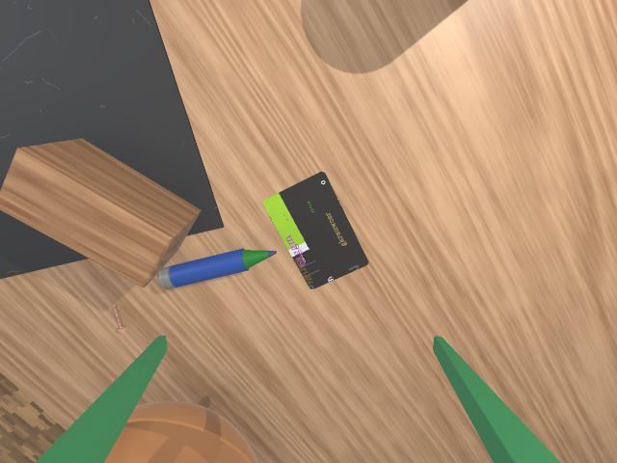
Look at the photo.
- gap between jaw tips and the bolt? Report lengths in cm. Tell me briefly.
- About 24.4 centimetres from the bolt.
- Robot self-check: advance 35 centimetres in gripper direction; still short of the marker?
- No
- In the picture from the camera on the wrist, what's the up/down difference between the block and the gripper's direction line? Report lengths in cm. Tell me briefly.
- A correction of 2.7 centimetres up.
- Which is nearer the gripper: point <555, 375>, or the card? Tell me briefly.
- I'd say the card.
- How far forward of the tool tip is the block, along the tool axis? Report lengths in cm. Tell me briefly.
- Approx. 9.9 centimetres.
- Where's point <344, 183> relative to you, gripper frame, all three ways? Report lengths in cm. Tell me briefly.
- The fingertips need to go 3.3 centimetres to the right, 2.9 centimetres up and 16.4 centimetres forward.
